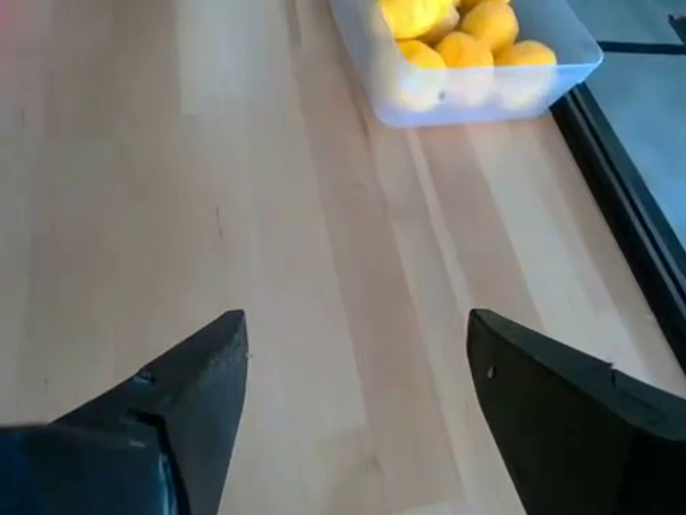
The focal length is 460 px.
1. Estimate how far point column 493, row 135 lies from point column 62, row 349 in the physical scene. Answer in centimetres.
About 36.6 centimetres.
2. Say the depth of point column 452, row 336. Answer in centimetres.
About 31.3 centimetres.
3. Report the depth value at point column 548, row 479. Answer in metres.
About 0.078 metres.
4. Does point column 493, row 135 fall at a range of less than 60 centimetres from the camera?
Yep.
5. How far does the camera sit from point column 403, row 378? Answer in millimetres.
About 291 millimetres.
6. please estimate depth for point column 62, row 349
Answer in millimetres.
About 245 millimetres.
